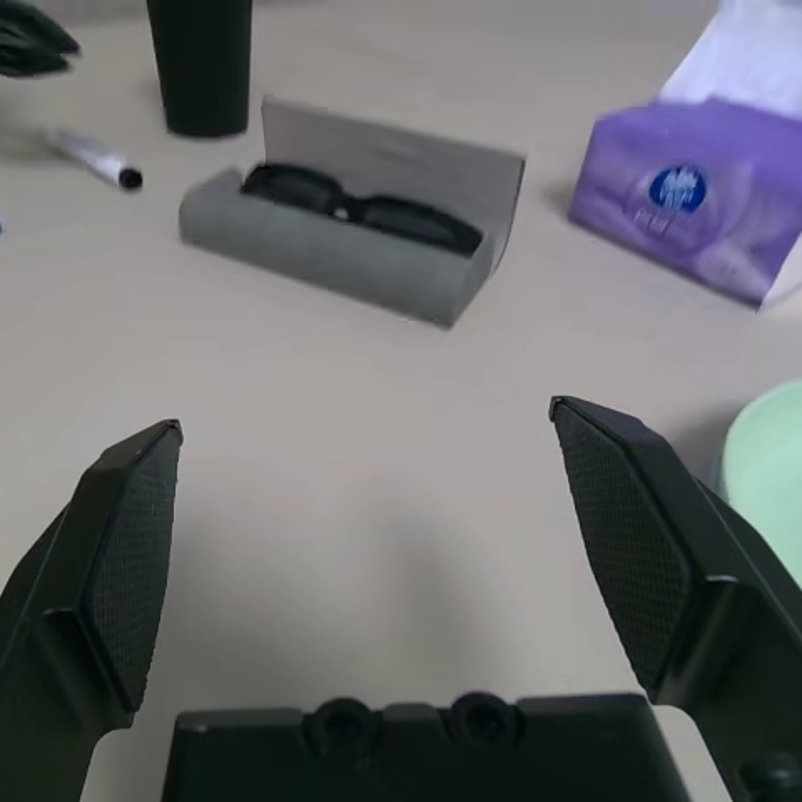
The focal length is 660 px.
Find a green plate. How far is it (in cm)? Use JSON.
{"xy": [792, 446], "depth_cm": 24.5}
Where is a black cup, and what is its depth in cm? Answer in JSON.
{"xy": [199, 34], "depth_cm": 43.8}
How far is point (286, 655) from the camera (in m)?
0.18
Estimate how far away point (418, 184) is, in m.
0.36
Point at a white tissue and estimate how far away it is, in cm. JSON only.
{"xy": [786, 57], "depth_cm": 33.5}
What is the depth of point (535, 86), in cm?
60.2
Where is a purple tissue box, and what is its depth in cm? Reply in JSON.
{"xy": [741, 196], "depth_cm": 31.5}
